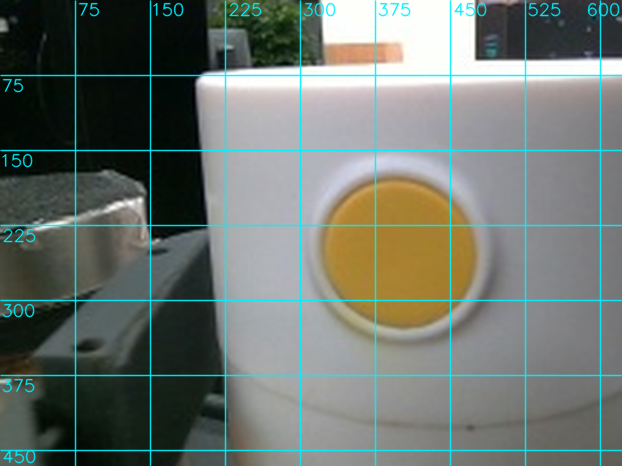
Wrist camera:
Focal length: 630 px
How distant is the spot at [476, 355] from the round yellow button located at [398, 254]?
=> about 1.3cm
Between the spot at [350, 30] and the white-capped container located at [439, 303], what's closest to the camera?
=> the white-capped container located at [439, 303]
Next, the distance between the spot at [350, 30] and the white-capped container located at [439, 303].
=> about 390.0cm
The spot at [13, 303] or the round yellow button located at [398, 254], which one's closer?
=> the round yellow button located at [398, 254]
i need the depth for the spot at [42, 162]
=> about 148.8cm
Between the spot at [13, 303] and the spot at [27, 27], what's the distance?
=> about 146.7cm
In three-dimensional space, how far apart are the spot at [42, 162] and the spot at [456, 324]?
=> about 156.4cm
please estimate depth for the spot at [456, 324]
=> about 6.1cm
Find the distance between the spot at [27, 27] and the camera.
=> about 141.1cm
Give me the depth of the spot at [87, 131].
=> about 141.9cm
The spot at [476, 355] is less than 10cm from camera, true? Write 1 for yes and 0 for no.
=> 1
